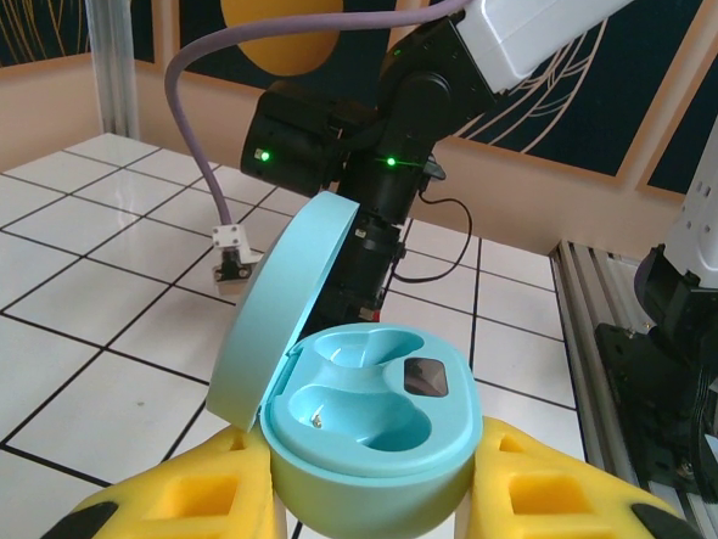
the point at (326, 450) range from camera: 7.0 cm
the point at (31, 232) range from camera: 50.2 cm
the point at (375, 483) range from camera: 6.7 cm
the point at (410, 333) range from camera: 11.4 cm
